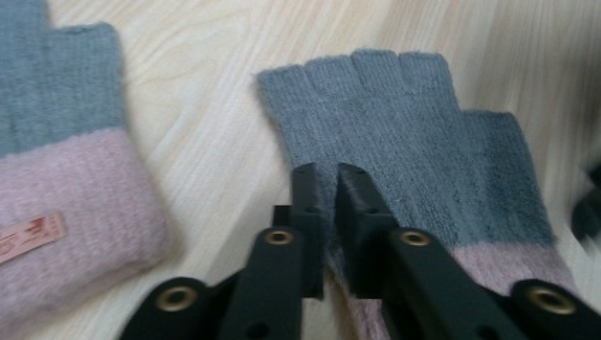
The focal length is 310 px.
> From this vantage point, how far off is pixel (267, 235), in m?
0.070 meters
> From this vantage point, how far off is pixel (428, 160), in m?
0.129 meters
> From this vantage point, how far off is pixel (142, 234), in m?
0.101 meters
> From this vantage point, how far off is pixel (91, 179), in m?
0.106 meters
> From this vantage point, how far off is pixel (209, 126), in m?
0.136 meters
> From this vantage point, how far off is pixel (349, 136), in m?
0.127 meters
